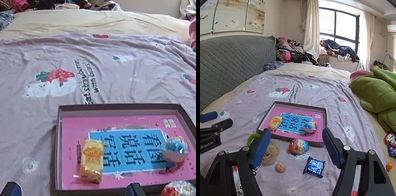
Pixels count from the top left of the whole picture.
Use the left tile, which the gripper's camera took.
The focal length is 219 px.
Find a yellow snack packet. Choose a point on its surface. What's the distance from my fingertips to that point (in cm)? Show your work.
Where the fingertips would meet: pixel (75, 187), depth ~ 13.1 cm
Yellow snack packet: pixel (92, 162), depth ~ 37.8 cm
Ahead = object depth - fingertip depth = 37.8 - 13.1 = 24.7 cm
Right of the fingertips ~ 3.0 cm
Down from the fingertips ~ 2.1 cm
Straight-line distance = sqrt(ahead**2 + right**2 + down**2) = sqrt(24.7**2 + 3.0**2 + 2.1**2) = 25.0 cm
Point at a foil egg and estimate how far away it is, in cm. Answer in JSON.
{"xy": [175, 150], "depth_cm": 35.8}
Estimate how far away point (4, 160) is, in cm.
40.6
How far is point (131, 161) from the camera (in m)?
0.41
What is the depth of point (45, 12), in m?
1.45
